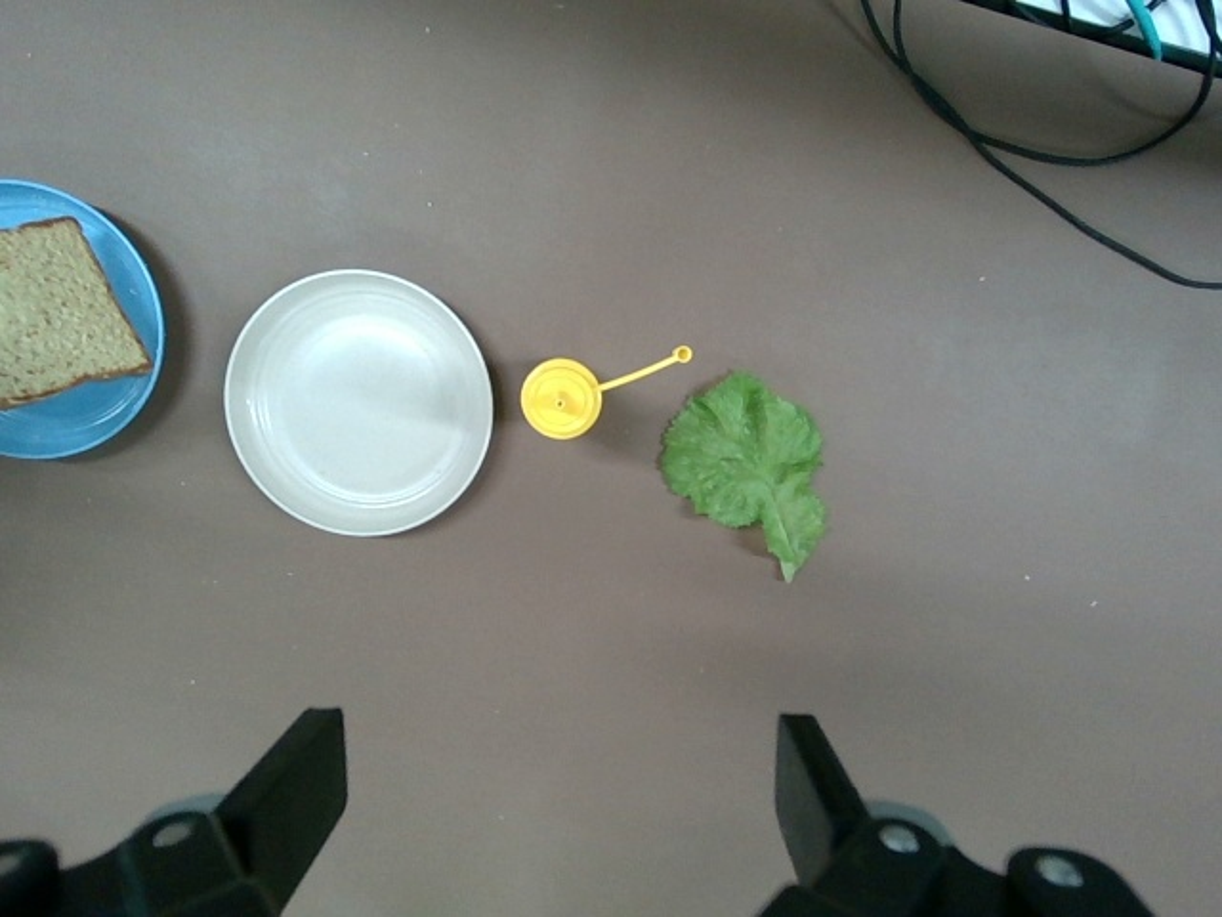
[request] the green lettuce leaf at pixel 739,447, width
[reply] Around 14.4 centimetres across.
